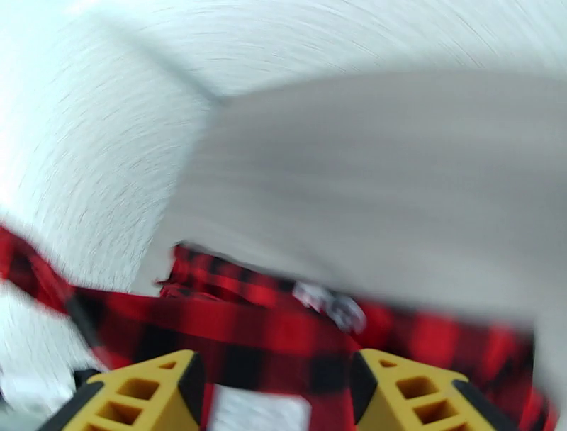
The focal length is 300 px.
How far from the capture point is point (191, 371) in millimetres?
79

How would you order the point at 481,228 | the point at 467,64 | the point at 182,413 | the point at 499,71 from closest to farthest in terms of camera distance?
the point at 182,413
the point at 481,228
the point at 499,71
the point at 467,64

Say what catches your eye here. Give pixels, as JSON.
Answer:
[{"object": "shirt", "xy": [269, 333]}]

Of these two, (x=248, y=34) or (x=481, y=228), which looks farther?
(x=248, y=34)

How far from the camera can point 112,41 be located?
0.586 meters

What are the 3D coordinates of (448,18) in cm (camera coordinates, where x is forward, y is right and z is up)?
(29.4, 23.9, 28.8)

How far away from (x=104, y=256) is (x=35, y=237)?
8.59 inches

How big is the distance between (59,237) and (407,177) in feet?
2.571

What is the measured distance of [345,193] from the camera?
0.375 metres

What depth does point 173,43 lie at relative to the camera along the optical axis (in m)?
0.642

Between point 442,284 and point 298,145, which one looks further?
point 298,145

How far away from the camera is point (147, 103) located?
0.709 m

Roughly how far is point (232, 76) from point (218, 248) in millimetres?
476

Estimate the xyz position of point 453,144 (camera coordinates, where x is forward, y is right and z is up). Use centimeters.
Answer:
(29.7, 20.1, 8.7)

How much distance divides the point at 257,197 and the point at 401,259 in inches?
10.59

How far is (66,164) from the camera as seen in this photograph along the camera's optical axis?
0.593 m

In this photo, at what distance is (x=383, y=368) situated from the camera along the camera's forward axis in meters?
0.072

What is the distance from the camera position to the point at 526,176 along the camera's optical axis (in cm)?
22.2
